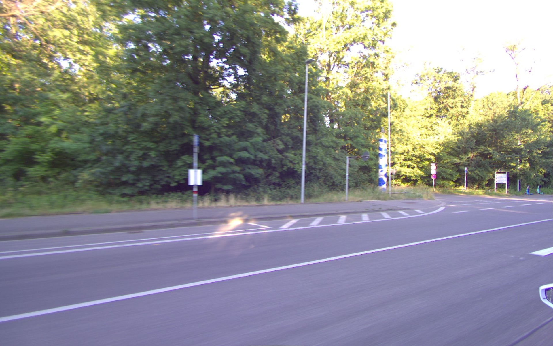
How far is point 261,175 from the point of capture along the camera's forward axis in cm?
1934

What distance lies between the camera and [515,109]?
33.2m

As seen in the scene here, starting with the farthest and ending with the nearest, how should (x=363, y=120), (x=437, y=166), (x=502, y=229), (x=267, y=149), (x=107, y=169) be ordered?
(x=437, y=166) → (x=363, y=120) → (x=267, y=149) → (x=107, y=169) → (x=502, y=229)

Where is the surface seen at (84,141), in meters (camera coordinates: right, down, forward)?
(-9.53, -1.60, 13.93)

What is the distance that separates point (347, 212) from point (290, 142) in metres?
7.65

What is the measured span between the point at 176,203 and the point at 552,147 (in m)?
42.6

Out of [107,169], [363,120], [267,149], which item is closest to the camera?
[107,169]

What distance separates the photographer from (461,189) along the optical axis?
33.1 meters

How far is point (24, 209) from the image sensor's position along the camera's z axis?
10879 mm

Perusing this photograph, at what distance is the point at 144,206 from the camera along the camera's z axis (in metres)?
13.0

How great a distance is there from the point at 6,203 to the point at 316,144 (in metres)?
16.6

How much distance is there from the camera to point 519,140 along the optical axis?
31102 millimetres

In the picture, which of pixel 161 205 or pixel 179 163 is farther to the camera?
pixel 179 163

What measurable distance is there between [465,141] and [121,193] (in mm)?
37381

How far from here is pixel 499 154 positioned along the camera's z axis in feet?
104

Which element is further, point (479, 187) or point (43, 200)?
point (479, 187)

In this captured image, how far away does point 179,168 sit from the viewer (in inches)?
601

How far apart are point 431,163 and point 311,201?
83.4ft

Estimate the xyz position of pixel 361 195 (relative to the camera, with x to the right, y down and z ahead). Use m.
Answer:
(5.99, 1.43, 20.46)

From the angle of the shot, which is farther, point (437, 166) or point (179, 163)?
point (437, 166)

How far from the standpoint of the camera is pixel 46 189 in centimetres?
1287

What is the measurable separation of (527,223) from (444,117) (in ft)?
133

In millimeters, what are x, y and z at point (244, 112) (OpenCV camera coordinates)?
(-2010, -3588, 16779)
